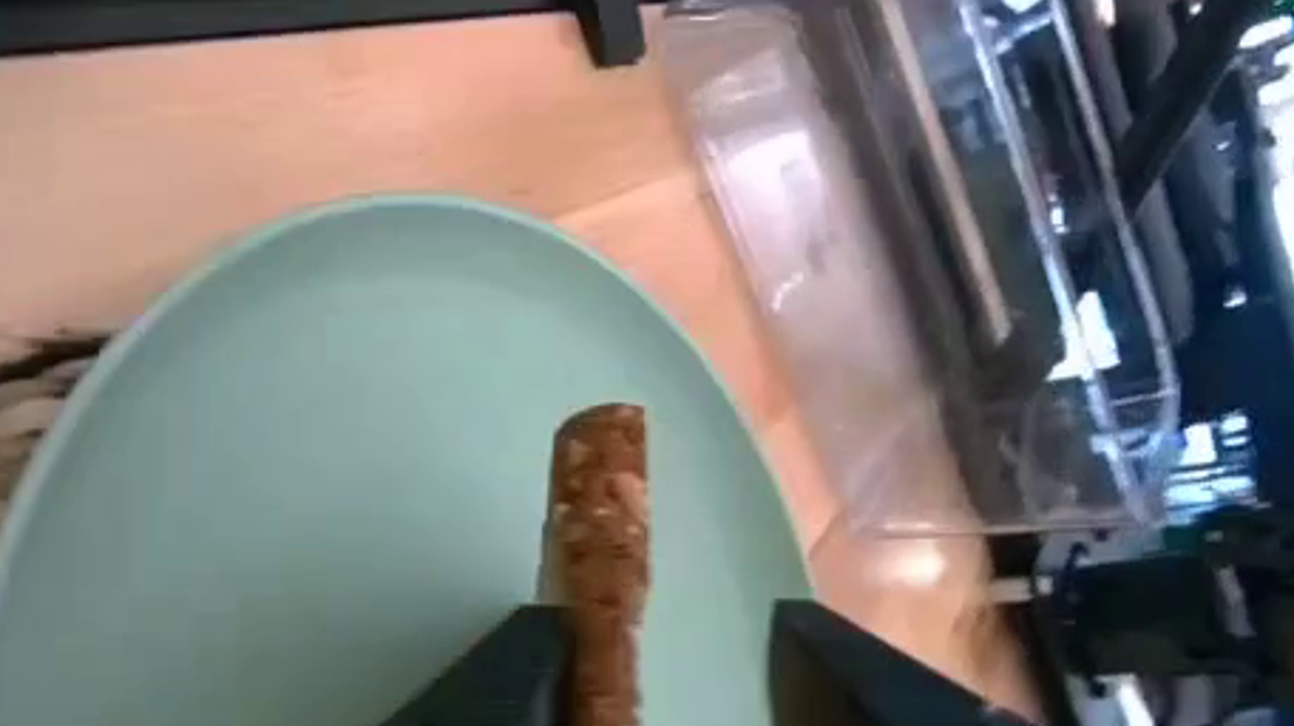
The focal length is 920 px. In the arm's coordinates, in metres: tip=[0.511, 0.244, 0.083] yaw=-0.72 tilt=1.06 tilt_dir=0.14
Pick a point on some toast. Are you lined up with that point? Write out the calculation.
Toast: at (600, 565)
Going straight down, the gripper lands at: (319, 676)
Error right in the image ≈ -0.015 m, after correcting for the viewing angle (in raw pixels, the point is right of the landing spot)
Error up in the image ≈ 0.004 m
Image right, in the arm's axes = (cos(yaw), sin(yaw)) = (cos(-0.72), sin(-0.72)) = (0.752, -0.659)
Image up, in the arm's axes = (-sin(yaw), cos(yaw)) = (0.659, 0.752)
Move = error right × image right + error up × image up = -0.015 × (0.752, -0.659) + 0.004 × (0.659, 0.752) = (-0.009, 0.013) m
New position = tip + move = (0.511, 0.244) + (-0.009, 0.013) = (0.502, 0.257) m
Length of the move = √((-0.009)² + 0.013²) = 0.016 m
Lined up (within 0.02 m)? 0.016 < 0.02, so yes
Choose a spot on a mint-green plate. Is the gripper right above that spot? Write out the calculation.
Mint-green plate: at (259, 463)
Going straight down, the gripper lands at: (319, 676)
Error right in the image ≈ -0.018 m
Error up in the image ≈ 0.032 m
Image right, in the arm's axes = (cos(yaw), sin(yaw)) = (cos(-0.72), sin(-0.72)) = (0.752, -0.659)
Image up, in the arm's axes = (-sin(yaw), cos(yaw)) = (0.659, 0.752)
Move = error right × image right + error up × image up = -0.018 × (0.752, -0.659) + 0.032 × (0.659, 0.752) = (0.008, 0.036) m
New position = tip + move = (0.511, 0.244) + (0.008, 0.036) = (0.519, 0.280) m
Length of the move = √(0.008² + 0.036²) = 0.037 m
Lined up (within 0.02 m)? 0.037 ≥ 0.02, so no
